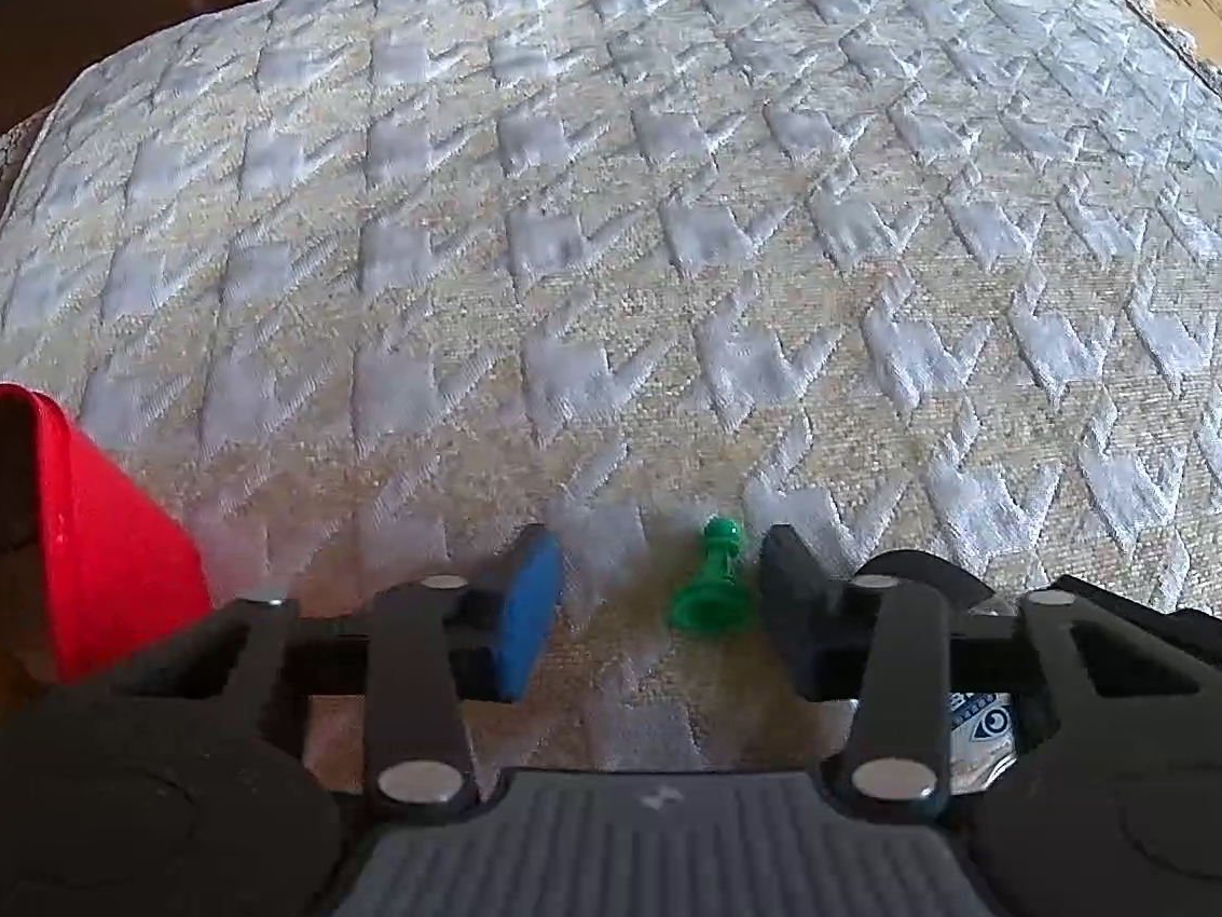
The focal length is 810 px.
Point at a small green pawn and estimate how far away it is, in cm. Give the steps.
Position in the image: (708, 579)
Opposite edges: (709, 519), (709, 637)
Size in pixels = 637 - 519 = 118 px
True size ≈ 2.5 cm
Distance from the camera = focal length * true size / size in pixels = 810 * 2.5 / 118 = 17.2 cm
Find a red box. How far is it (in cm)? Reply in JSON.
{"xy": [118, 550], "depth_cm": 12.1}
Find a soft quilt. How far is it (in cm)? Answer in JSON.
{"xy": [668, 237], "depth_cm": 22.5}
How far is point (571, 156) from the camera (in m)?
0.244
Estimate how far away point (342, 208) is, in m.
0.230
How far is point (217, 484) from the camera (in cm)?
17.5
